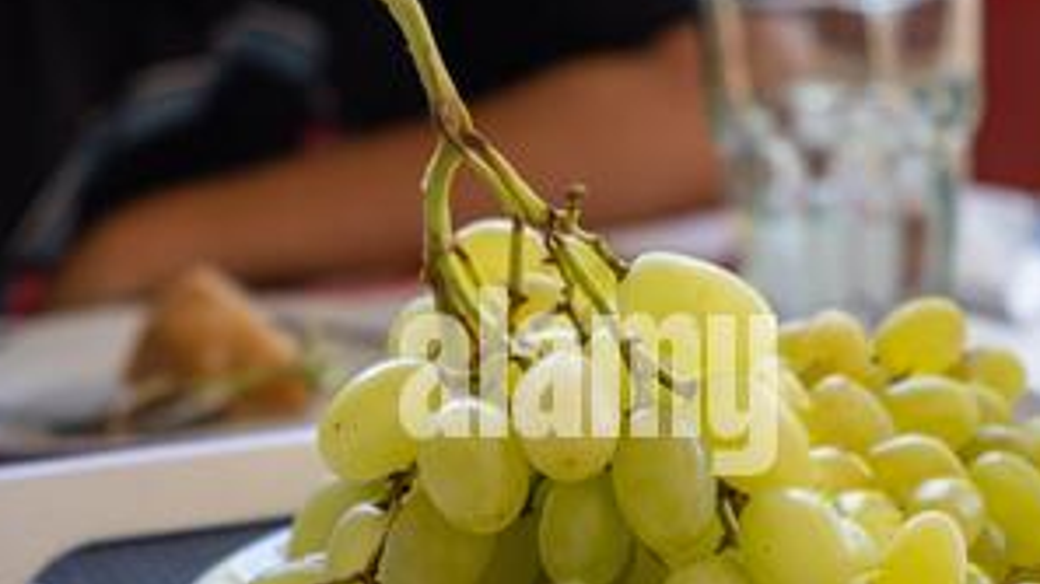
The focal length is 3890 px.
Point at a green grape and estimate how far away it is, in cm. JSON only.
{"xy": [691, 312], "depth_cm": 73.0}
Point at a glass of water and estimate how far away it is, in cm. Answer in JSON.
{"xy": [842, 124], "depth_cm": 136.1}
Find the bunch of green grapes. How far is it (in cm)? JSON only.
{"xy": [656, 470], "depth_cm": 70.2}
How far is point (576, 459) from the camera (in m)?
0.704
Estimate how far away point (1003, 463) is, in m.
0.802
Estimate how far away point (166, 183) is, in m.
1.803
